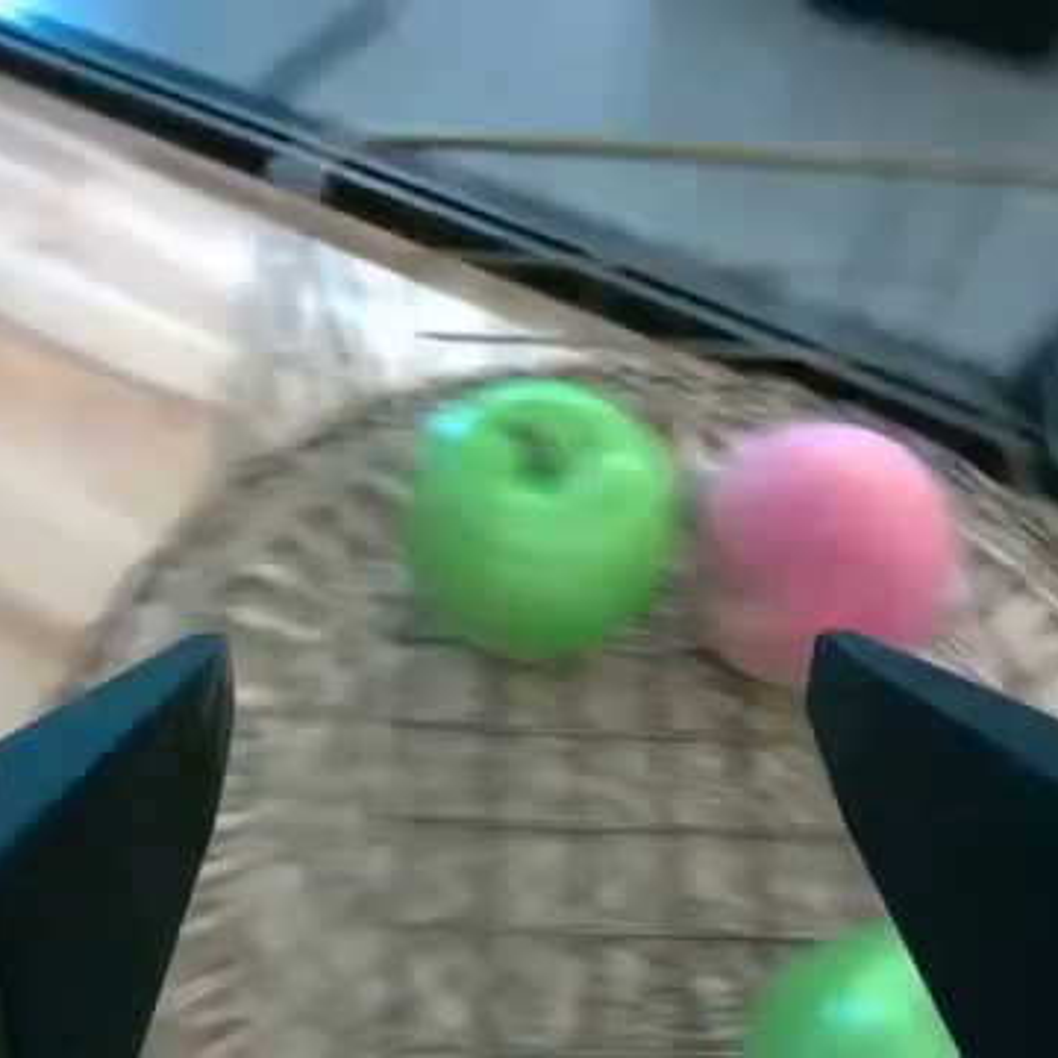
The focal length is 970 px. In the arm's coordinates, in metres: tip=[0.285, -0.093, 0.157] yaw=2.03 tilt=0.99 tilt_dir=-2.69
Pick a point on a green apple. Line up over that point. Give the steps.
Green apple: pixel (542, 509)
Where the gripper would land: (498, 992)
Error right in the picture ≈ 0.011 m
Error up in the picture ≈ 0.102 m
Picture right, in the arm's axes = (cos(yaw), sin(yaw)) = (cos(2.03), sin(2.03)) = (-0.443, 0.896)
Picture up, in the arm's axes = (-sin(yaw), cos(yaw)) = (-0.896, -0.443)
Move = error right × picture right + error up × picture up = 0.011 × (-0.443, 0.896) + 0.102 × (-0.896, -0.443) = (-0.096, -0.035) m
Goal = tip + move = (0.285, -0.093) + (-0.096, -0.035) = (0.189, -0.128) m
Distance to move = √((-0.096)² + (-0.035)²) = 0.102 m
Lined up already (within 0.02 m)? 0.102 ≥ 0.02, so no
